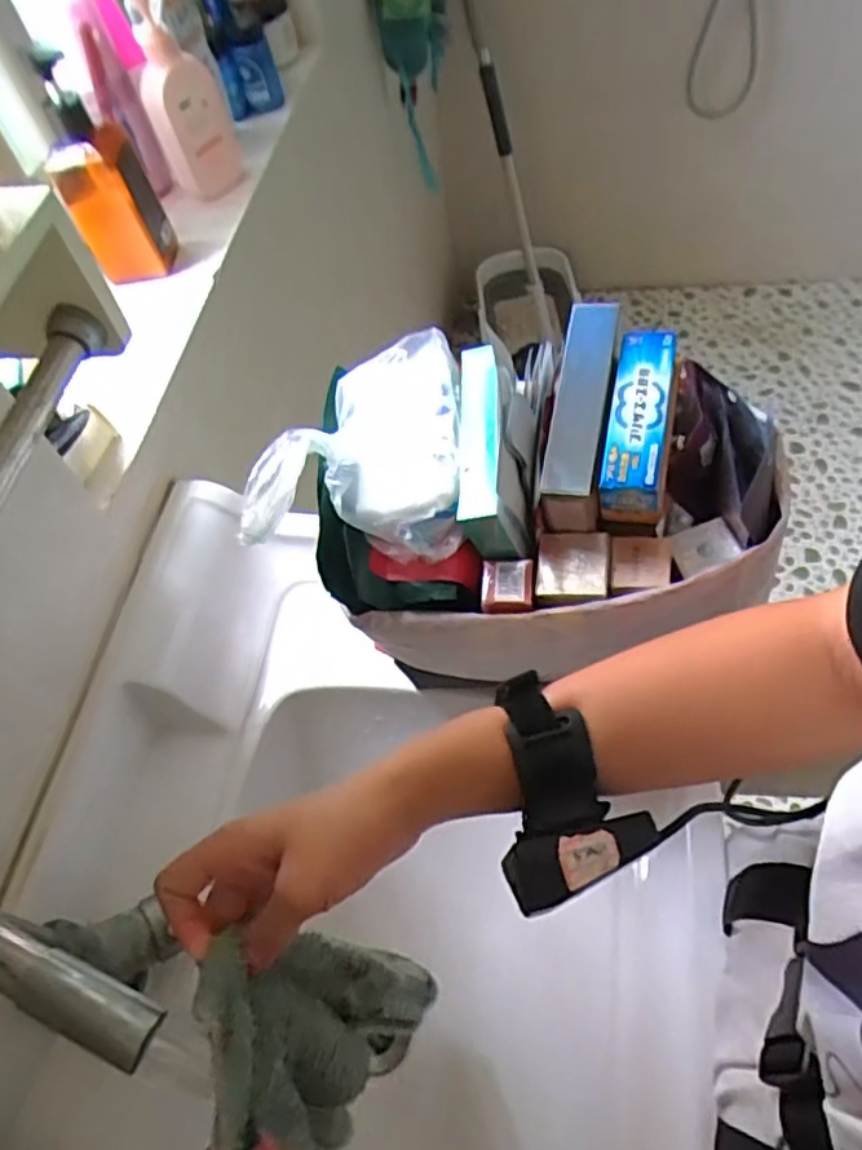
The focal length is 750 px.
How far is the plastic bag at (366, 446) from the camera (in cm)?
45.4
